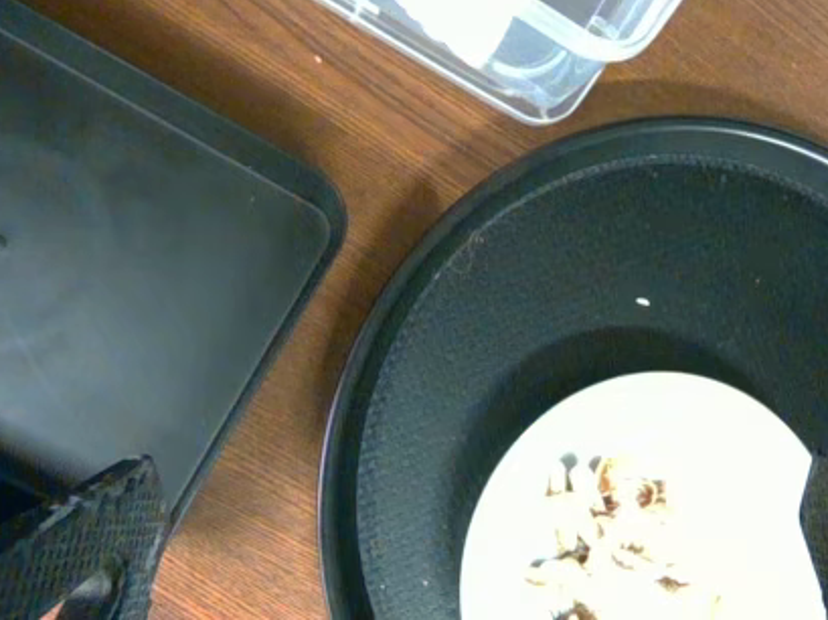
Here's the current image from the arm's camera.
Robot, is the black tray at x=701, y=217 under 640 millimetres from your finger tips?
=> Yes.
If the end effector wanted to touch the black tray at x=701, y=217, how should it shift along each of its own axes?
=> 110 millimetres right, 59 millimetres down, 245 millimetres forward.
